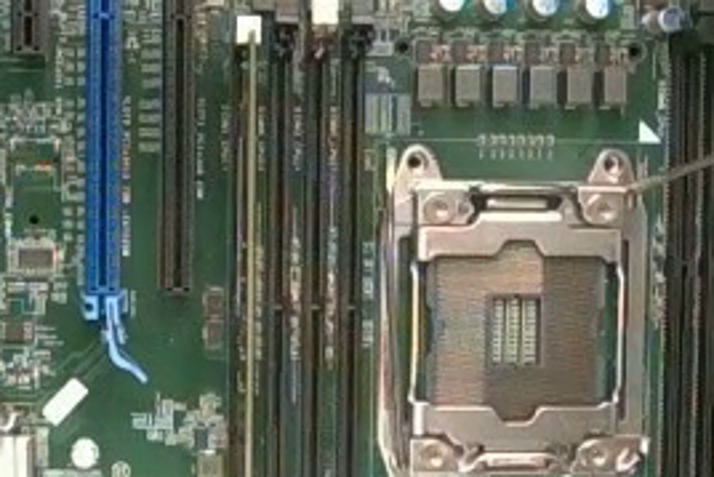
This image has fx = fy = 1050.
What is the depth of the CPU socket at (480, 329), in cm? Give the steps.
Real span ≈ 7.6 cm
Edges: (379, 329), (643, 329)
Span in the image = 643 - 379 = 264 px
Depth = focal length · real span / span in the image = 1050 · 7.6 / 264 = 30.2 cm
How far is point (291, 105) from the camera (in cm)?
29.1
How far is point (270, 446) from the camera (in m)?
0.293
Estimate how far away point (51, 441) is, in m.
0.294
